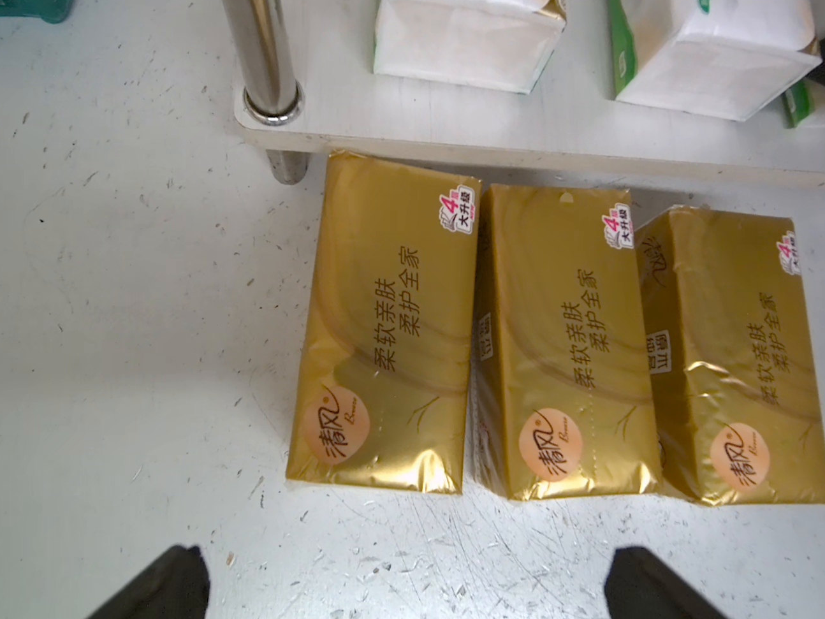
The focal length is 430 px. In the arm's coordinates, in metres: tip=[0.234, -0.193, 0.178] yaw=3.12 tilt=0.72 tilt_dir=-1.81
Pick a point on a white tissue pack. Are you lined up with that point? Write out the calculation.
White tissue pack: at (472, 18)
Going straight down, the gripper lands at: (355, 484)
Error right in the image ≈ 0.041 m
Error up in the image ≈ 0.205 m
Image right, in the arm's axes = (cos(yaw), sin(yaw)) = (cos(3.12), sin(3.12)) = (-1.000, 0.022)
Image up, in the arm's axes = (-sin(yaw), cos(yaw)) = (-0.022, -1.000)
Move = error right × image right + error up × image up = 0.041 × (-1.000, 0.022) + 0.205 × (-0.022, -1.000) = (-0.046, -0.204) m
Target = tip + move = (0.234, -0.193) + (-0.046, -0.204) = (0.188, -0.397) m
Length of the move = √((-0.046)² + (-0.204)²) = 0.209 m
Lined up (within 0.02 m)? 0.209 ≥ 0.02, so no
